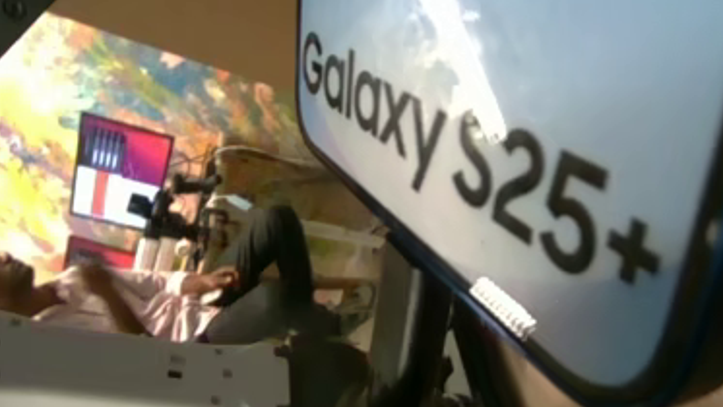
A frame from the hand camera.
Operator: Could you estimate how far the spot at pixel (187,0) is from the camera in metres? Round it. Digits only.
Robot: 0.7
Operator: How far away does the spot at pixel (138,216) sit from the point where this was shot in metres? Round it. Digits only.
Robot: 2.4
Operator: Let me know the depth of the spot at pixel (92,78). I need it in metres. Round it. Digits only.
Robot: 2.4
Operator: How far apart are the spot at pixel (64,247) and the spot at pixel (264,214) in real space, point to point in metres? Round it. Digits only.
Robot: 1.2
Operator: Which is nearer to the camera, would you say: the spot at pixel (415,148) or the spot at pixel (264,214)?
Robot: spot at pixel (415,148)
